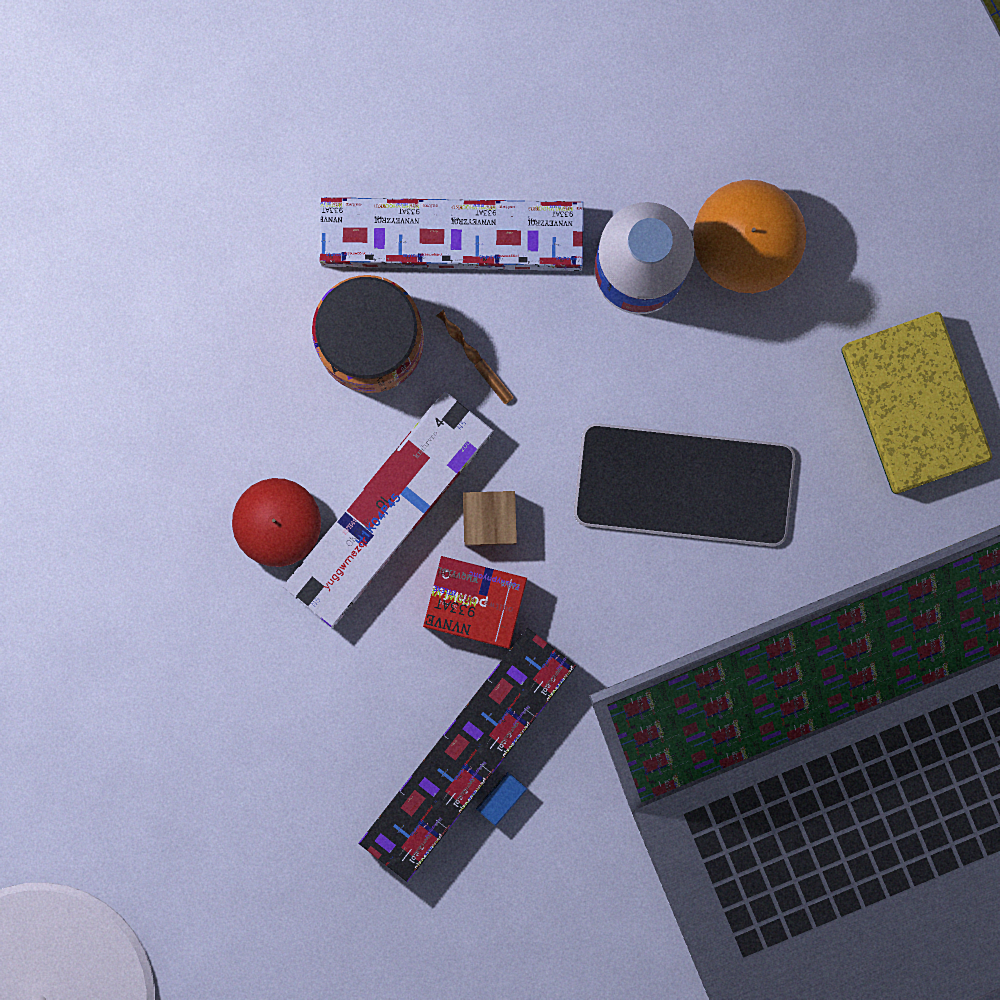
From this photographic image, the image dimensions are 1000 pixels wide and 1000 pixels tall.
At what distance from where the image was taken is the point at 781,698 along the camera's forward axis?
2698 mm

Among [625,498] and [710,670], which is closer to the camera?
[710,670]

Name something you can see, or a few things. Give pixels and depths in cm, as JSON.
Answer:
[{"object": "block", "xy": [501, 798], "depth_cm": 276.4}, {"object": "box", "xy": [475, 602], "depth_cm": 275.3}]

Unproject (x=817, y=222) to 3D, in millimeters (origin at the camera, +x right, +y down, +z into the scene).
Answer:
(230, -201, 2805)

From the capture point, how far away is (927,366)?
2.772 meters

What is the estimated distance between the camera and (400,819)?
2748 millimetres

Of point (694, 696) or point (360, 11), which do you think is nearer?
point (694, 696)

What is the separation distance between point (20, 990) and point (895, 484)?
2.369ft

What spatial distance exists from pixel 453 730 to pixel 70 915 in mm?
305

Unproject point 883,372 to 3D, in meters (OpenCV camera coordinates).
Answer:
(0.275, -0.091, 2.772)

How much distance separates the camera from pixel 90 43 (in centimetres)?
280.9

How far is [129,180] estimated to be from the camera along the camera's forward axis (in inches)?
110.43

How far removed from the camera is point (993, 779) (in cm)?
277.5

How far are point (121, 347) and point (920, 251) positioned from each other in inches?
22.95

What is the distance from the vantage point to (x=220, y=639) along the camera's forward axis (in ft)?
9.157

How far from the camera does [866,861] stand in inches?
109.15

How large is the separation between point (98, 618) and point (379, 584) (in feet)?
0.670
